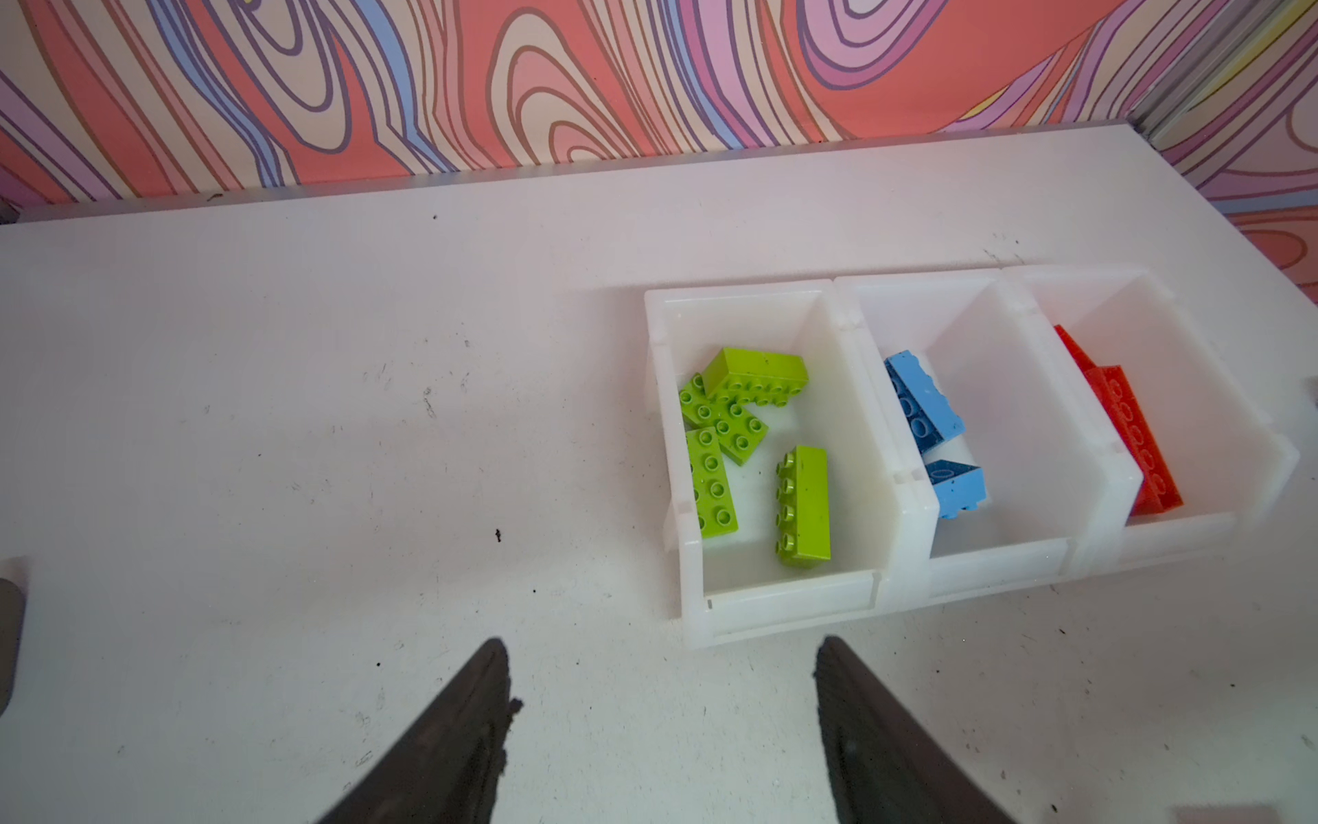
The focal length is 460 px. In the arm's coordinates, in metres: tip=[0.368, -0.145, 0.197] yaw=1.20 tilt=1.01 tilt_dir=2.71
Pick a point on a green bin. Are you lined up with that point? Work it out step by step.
Green bin: at (784, 599)
Going straight down, the gripper lands at: (624, 689)
Offset right in the image ≈ 0.079 m
Offset up in the image ≈ 0.036 m
Image right, in the arm's axes = (cos(yaw), sin(yaw)) = (cos(1.20), sin(1.20)) = (0.362, 0.932)
Image up, in the arm's axes = (-sin(yaw), cos(yaw)) = (-0.932, 0.362)
Move = offset right · image right + offset up · image up = 0.079 · (0.362, 0.932) + 0.036 · (-0.932, 0.362) = (-0.005, 0.087) m
Target = tip + move = (0.368, -0.145) + (-0.005, 0.087) = (0.363, -0.058) m
Distance to move = √((-0.005)² + 0.087²) = 0.087 m
Lined up (within 0.02 m)? 0.087 ≥ 0.02, so no
